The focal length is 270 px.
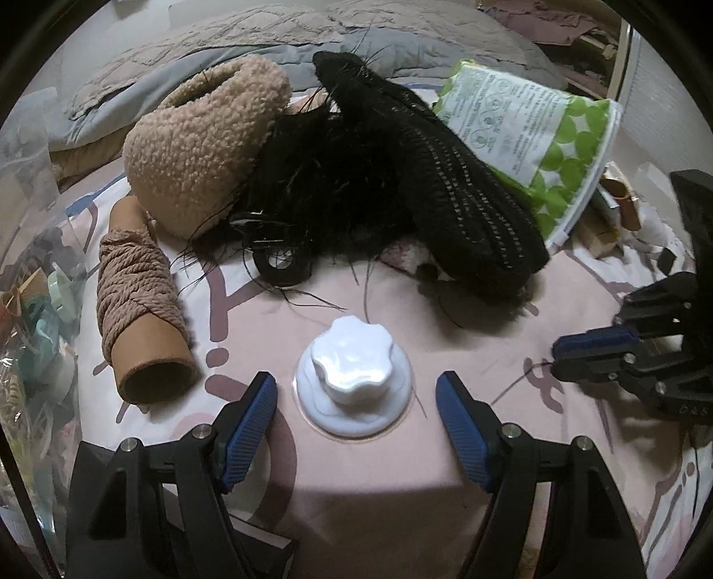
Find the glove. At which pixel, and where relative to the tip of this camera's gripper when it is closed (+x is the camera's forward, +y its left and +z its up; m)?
(464, 178), offset (-0.005, -0.058, 0.102)

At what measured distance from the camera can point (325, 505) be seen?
0.298 ft

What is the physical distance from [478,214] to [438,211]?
0.027 m

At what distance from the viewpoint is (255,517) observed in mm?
87

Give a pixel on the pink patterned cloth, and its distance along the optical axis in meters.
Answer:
(379,486), 0.095 meters

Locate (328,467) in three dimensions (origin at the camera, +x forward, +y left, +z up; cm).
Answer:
(10.0, 1.1, -6.8)

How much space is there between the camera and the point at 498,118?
157 millimetres

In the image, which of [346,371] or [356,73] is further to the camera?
[356,73]

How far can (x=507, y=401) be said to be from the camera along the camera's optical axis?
109 mm

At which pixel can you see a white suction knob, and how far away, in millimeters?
[352, 383], 85 millimeters

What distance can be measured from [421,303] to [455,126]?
0.179 meters

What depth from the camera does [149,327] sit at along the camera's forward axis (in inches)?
4.11

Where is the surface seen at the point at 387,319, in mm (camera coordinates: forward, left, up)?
(137, -17, -7)

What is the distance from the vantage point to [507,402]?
0.109 m

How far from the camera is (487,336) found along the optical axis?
12.9 centimetres

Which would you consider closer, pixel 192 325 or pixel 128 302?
pixel 128 302

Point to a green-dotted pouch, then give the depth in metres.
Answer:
(539,134), 0.135 metres

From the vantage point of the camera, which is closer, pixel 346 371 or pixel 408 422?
pixel 346 371

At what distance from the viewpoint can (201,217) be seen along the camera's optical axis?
5.72 inches

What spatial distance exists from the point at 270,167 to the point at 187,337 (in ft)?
0.336

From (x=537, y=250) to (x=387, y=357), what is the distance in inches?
4.21
